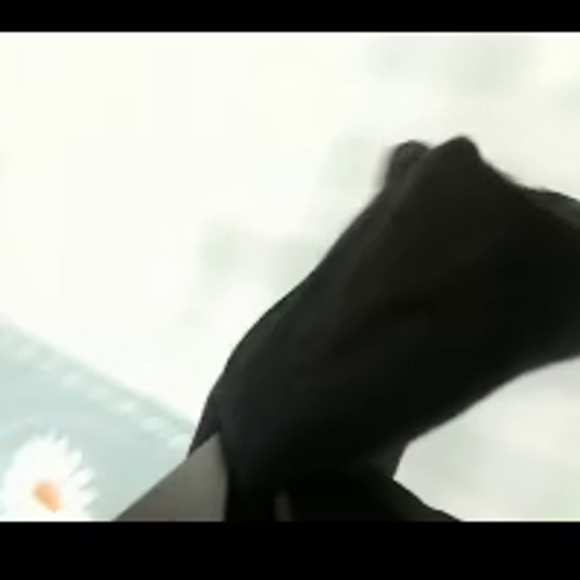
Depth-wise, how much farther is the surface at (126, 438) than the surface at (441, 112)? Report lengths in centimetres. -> 12.3
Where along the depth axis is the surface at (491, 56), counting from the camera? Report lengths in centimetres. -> 42.9
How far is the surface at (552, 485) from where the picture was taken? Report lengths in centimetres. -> 39.9
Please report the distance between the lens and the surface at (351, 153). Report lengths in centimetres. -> 47.6
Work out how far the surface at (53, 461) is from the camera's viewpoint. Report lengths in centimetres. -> 60.7
